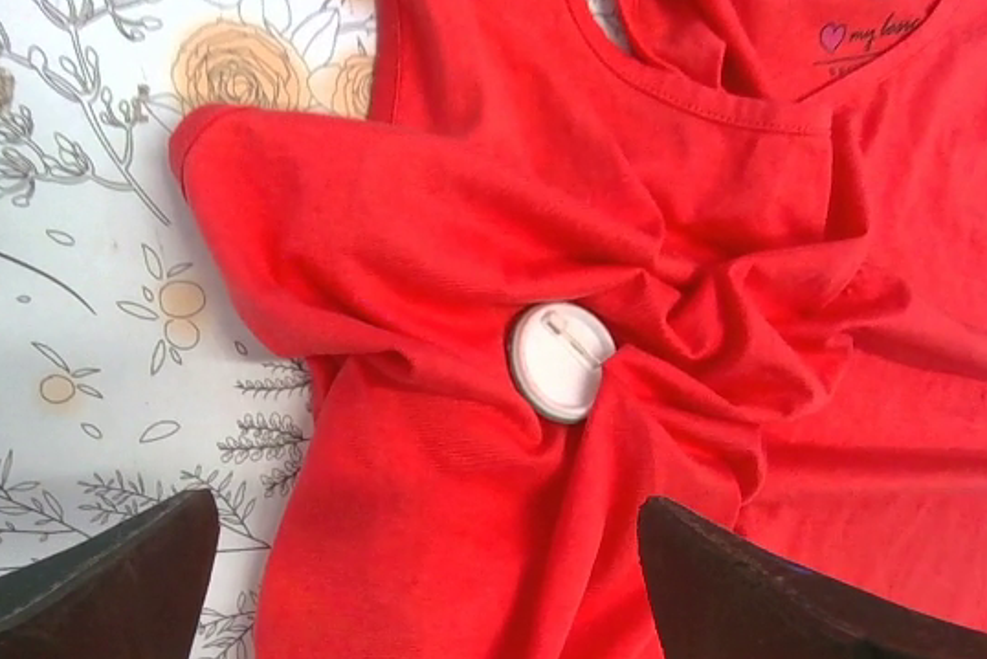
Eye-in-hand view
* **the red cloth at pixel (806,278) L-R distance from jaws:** 13.3cm to the right.
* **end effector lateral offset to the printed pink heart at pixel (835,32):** 16.4cm to the right.
